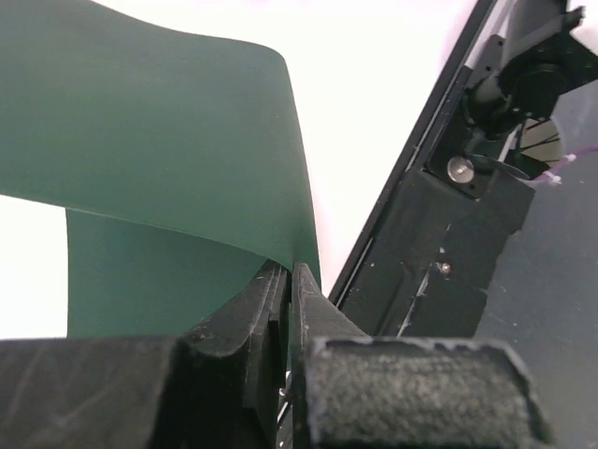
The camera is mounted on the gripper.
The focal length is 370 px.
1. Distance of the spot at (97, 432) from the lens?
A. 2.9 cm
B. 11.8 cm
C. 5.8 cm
A
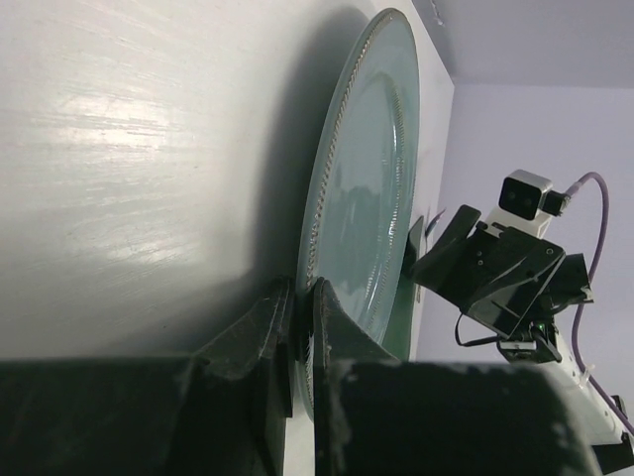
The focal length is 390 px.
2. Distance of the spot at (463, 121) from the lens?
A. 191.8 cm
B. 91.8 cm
B
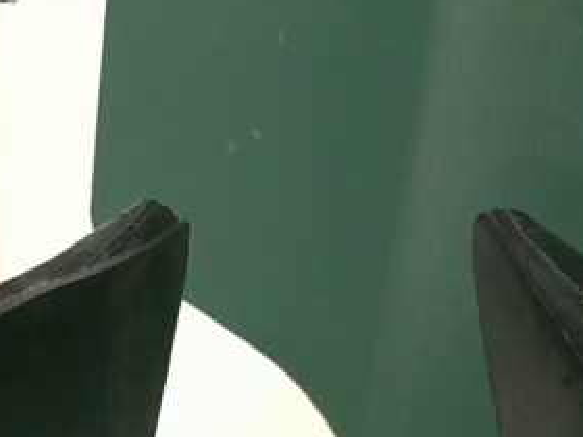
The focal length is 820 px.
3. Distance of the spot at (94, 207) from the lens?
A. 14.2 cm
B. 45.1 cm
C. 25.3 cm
B
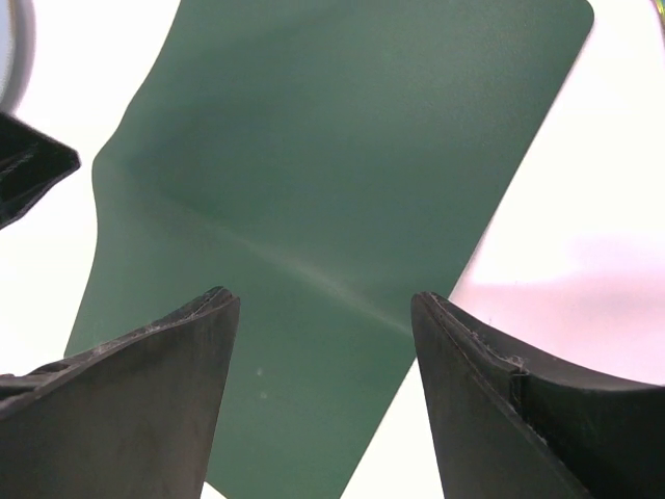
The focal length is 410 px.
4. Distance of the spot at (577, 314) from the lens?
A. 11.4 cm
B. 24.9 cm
B
